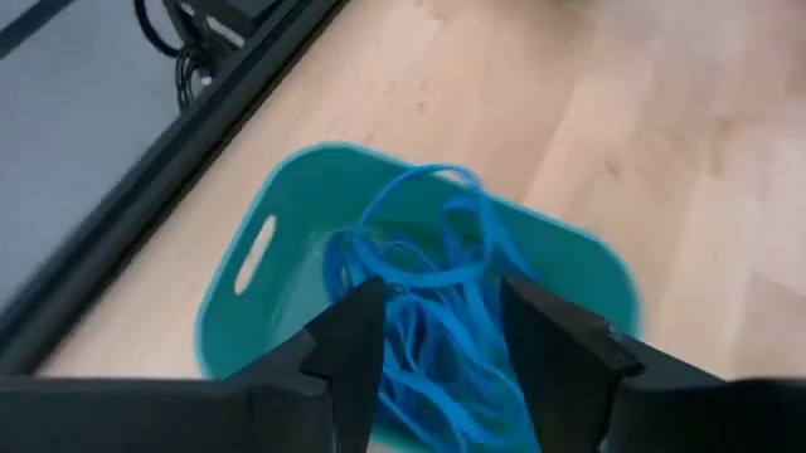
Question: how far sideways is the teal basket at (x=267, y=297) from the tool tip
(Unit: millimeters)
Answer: left 72 millimeters

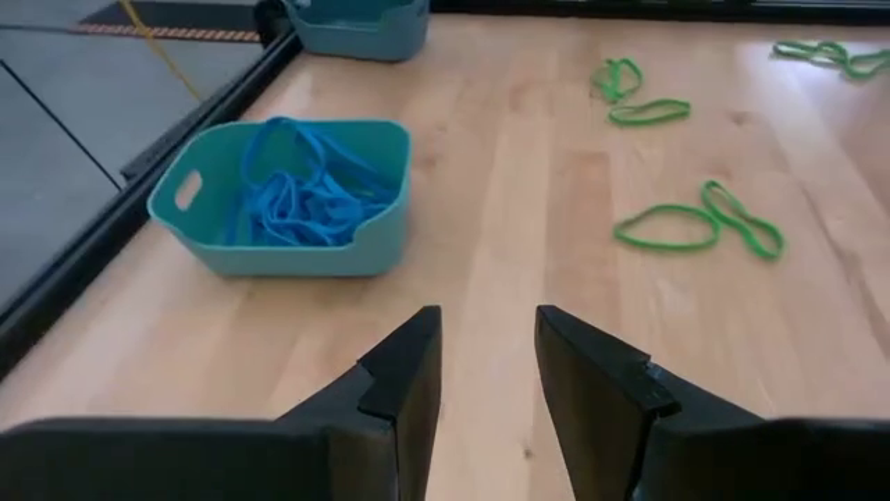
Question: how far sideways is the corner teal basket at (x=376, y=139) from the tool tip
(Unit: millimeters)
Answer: left 62 millimeters

